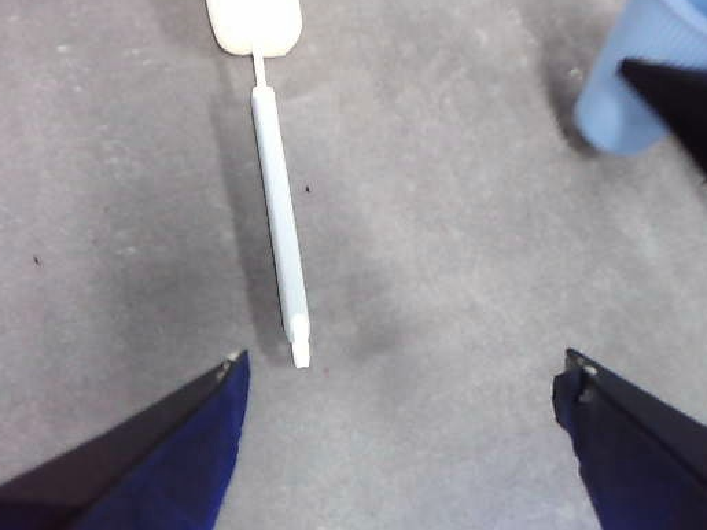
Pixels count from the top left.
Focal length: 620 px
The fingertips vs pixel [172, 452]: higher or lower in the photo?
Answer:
The fingertips are higher in the photo.
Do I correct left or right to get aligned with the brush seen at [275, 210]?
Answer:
In the photo, the brush seen at [275, 210] is found to the left of the gripper.
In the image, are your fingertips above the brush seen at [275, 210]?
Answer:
No.
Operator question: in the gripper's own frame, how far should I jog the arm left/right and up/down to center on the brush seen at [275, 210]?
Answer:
In the end effector's frame, pointing the fingers straight at the brush seen at [275, 210] calls for a shift of 0.071 m left and 0.029 m down.
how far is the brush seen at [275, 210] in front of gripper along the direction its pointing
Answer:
The approach-axis offset between the TCP and the brush seen at [275, 210] is 0.211 m.
